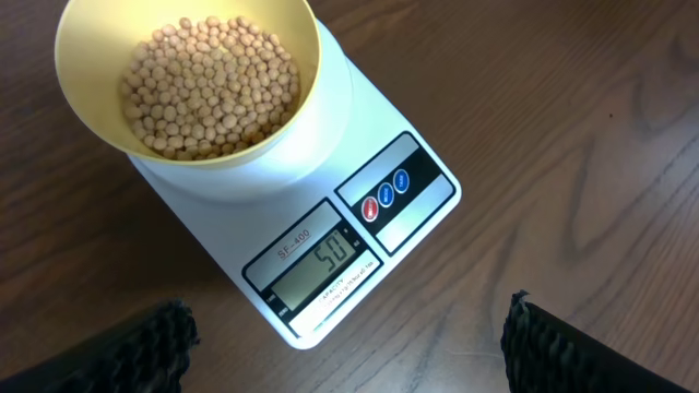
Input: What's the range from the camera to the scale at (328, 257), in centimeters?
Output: ~21.6 cm
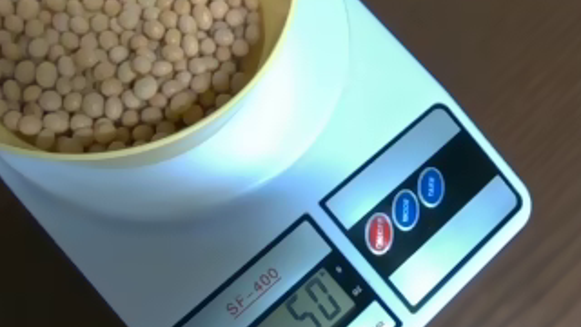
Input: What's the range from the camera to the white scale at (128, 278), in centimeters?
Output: ~20.8 cm
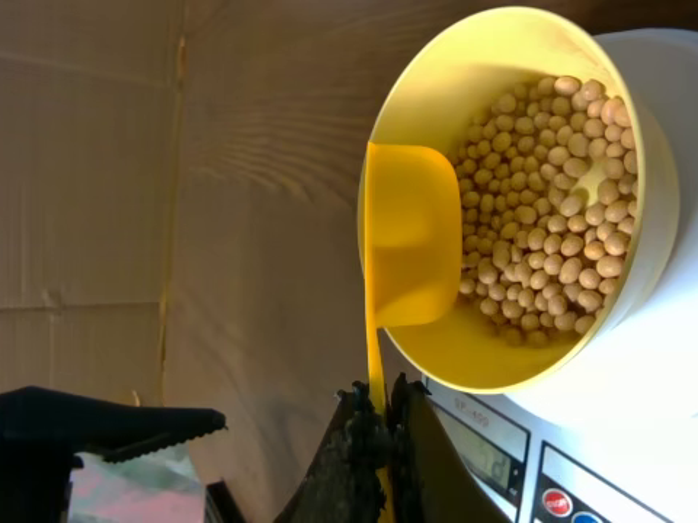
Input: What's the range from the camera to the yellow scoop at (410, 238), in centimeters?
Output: ~14.4 cm
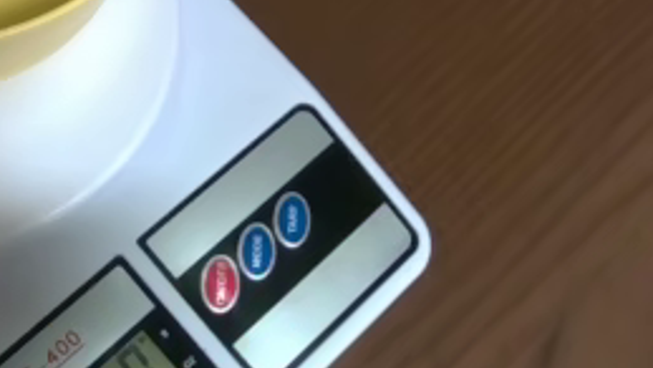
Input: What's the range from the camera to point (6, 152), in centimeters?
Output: ~19.8 cm
